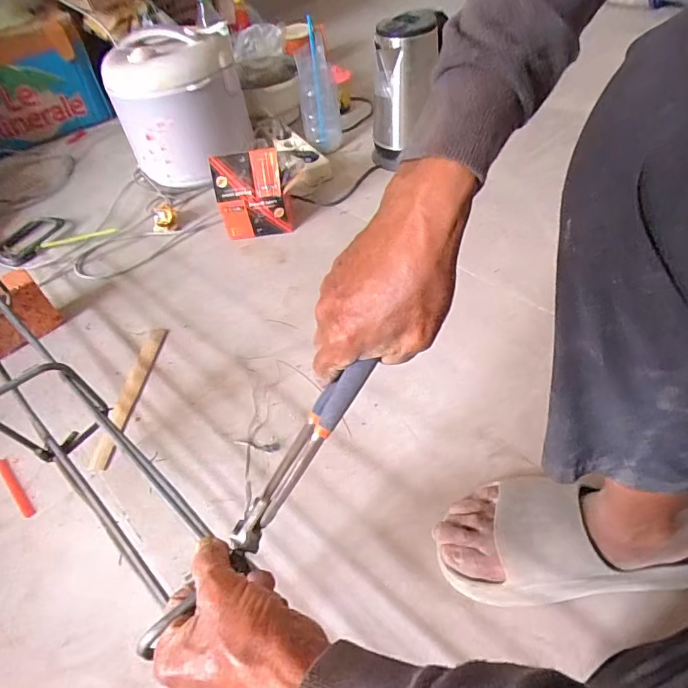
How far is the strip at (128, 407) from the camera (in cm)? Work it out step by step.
Endpoints: (160, 328), (95, 471)
Physical size ≈ 22.5 cm
Size in pixels = √((160 - 95)² + (471 - 328)²) = 157 px
Focal length ≈ 470 px
Depth = focal length · physical size / size in pixels = 470 · 22.5 / 157 = 67.4 cm
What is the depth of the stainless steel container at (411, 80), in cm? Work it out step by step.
Endpoints: (419, 9), (382, 168)
Physical size ≈ 32.7 cm
Size in pixels = √((419 - 382)² + (168 - 9)²) = 163 px
Depth = focal length · physical size / size in pixels = 470 · 32.7 / 163 = 94.3 cm
